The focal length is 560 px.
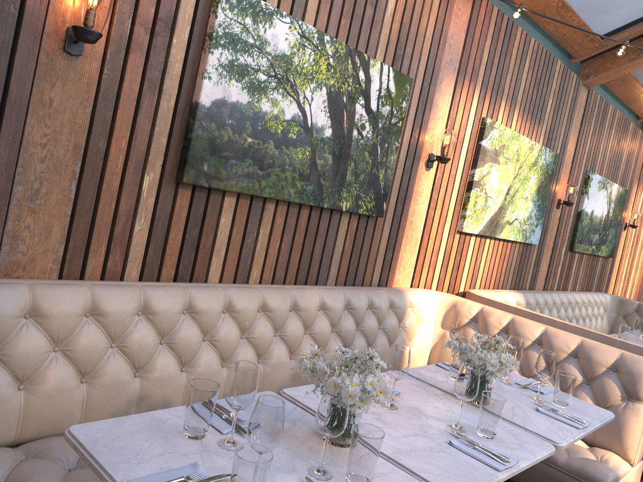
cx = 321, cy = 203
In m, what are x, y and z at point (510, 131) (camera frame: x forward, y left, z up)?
(5.03, -1.71, 0.65)

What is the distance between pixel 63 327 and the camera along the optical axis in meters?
2.22

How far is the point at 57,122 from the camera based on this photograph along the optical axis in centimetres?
231

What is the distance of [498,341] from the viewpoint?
2.61 metres

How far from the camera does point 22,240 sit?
2.29 meters

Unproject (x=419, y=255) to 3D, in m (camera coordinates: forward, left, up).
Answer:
(4.42, -0.78, -0.41)

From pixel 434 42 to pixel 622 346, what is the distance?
2.54 meters

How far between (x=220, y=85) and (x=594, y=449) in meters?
2.96

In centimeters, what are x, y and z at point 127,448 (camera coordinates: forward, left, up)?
(150, 52, -66)

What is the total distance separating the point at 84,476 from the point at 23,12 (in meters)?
1.73

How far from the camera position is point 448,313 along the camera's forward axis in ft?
13.9

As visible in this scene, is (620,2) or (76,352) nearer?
(76,352)

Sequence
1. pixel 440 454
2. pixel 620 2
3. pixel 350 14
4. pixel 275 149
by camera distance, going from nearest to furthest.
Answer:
1. pixel 440 454
2. pixel 275 149
3. pixel 350 14
4. pixel 620 2

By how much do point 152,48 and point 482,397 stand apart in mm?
2047

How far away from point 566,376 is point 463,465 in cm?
110

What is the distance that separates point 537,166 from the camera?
558 cm

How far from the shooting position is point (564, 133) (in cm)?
605

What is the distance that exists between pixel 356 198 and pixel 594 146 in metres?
4.44

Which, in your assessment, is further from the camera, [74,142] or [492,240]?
[492,240]

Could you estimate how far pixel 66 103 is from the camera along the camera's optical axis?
91.4 inches

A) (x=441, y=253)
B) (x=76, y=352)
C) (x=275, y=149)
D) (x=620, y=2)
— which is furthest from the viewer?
(x=620, y=2)

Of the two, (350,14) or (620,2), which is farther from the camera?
(620,2)

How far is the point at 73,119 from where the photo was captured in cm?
235
